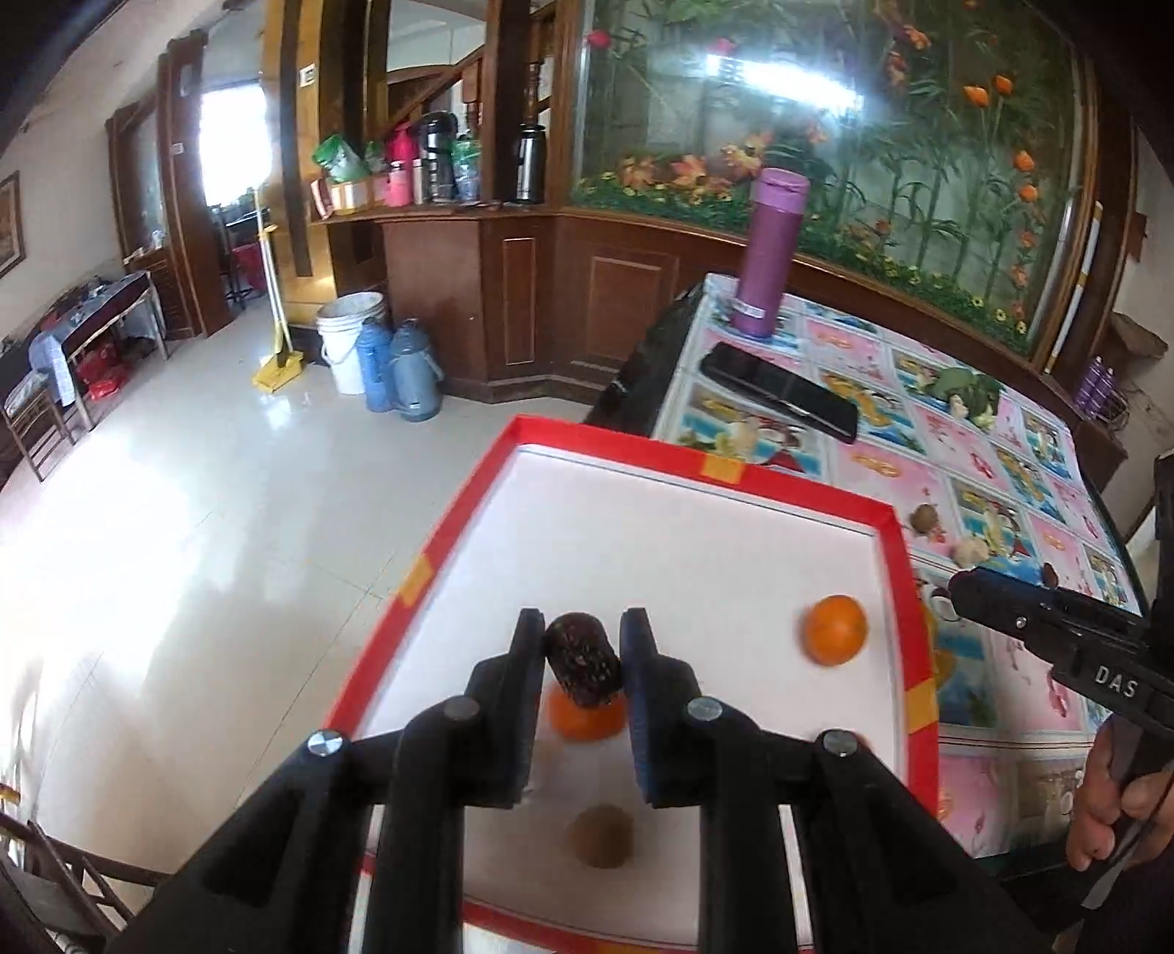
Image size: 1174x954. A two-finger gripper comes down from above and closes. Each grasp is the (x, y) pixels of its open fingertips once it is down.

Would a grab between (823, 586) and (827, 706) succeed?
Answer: Yes

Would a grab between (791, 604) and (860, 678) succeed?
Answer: Yes

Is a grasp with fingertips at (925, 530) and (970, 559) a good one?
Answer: No

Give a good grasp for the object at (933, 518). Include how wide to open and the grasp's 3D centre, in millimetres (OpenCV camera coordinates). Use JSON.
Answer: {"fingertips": [[910, 503], [933, 542]], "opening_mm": 43, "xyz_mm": [280, 14, 293]}

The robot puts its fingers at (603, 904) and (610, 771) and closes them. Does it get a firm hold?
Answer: Yes

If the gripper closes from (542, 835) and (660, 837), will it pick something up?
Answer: Yes

